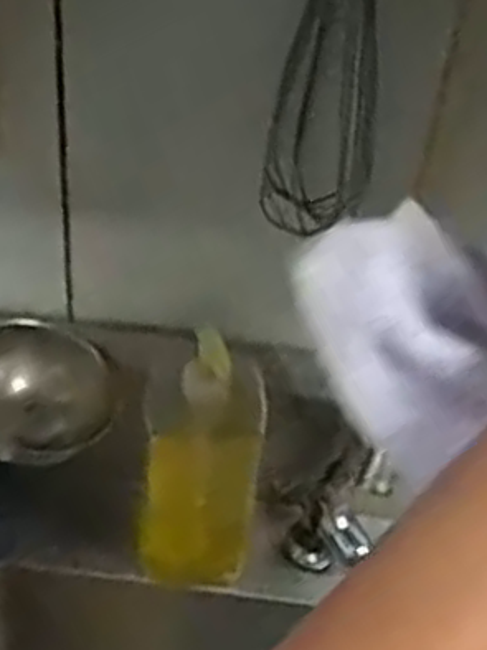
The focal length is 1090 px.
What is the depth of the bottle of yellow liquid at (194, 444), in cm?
74.5
